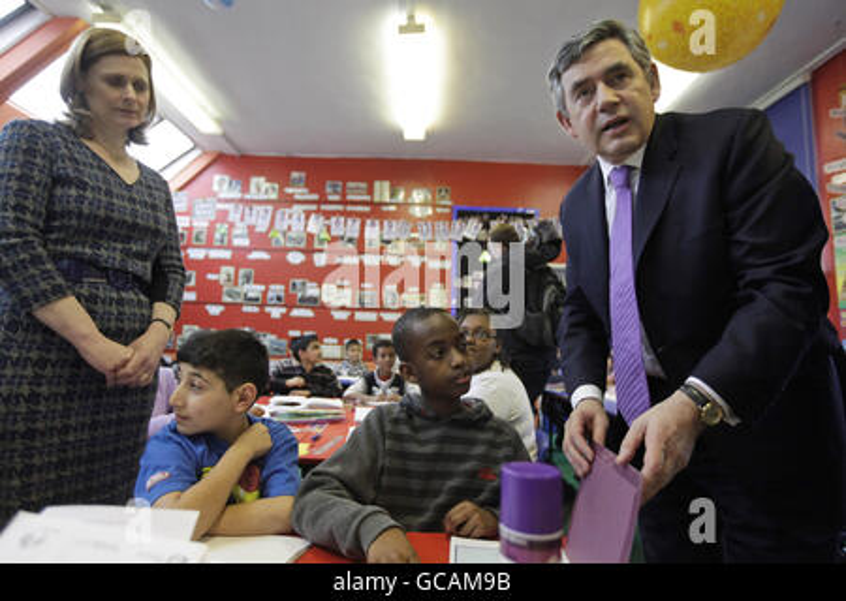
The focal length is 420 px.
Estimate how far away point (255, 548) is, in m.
0.639
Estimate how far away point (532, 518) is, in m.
0.403
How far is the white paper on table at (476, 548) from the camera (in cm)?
59.5
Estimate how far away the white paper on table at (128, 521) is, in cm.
48.5
